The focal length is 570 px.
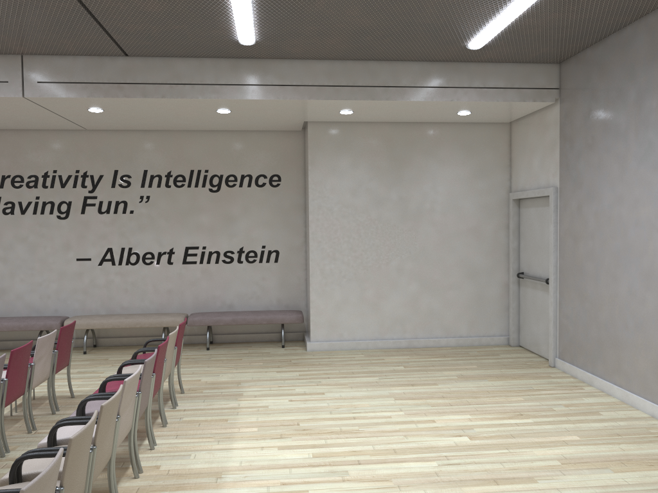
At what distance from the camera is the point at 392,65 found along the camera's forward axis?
7200 millimetres

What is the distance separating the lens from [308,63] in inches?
280

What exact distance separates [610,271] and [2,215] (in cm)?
881

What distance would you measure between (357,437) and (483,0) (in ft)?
13.7

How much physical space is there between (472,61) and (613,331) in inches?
145

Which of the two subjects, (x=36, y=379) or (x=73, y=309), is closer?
(x=36, y=379)

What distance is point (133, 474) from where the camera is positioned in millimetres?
4391

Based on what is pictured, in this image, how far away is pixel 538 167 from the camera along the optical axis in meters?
8.06

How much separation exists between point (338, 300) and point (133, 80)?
14.0 feet

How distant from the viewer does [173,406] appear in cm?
605

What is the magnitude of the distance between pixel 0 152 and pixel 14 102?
94.6 inches

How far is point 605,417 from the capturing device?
5.64m

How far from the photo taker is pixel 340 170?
28.6 feet

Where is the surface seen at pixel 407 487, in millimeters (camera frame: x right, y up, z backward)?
(579, -1772, -4194)

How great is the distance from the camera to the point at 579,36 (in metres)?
6.32

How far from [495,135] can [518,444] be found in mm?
5354

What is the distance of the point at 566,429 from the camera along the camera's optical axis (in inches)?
210

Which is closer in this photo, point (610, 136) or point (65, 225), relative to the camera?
point (610, 136)

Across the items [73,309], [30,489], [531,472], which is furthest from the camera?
[73,309]

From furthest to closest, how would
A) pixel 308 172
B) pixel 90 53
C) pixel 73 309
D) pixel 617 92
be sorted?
1. pixel 73 309
2. pixel 308 172
3. pixel 90 53
4. pixel 617 92

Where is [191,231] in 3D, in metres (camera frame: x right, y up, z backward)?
(-2.26, 0.26, -9.38)

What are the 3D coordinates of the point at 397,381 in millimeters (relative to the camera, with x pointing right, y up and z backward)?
(842, -1657, -7008)
